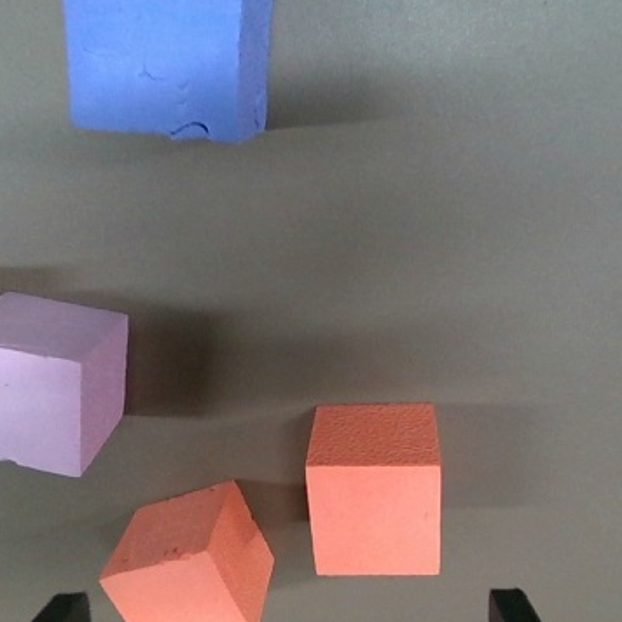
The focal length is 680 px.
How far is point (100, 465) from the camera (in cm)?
37.5
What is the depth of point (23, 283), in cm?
33.4
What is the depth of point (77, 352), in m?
0.291
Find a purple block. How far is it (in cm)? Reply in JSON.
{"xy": [168, 44], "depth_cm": 23.1}
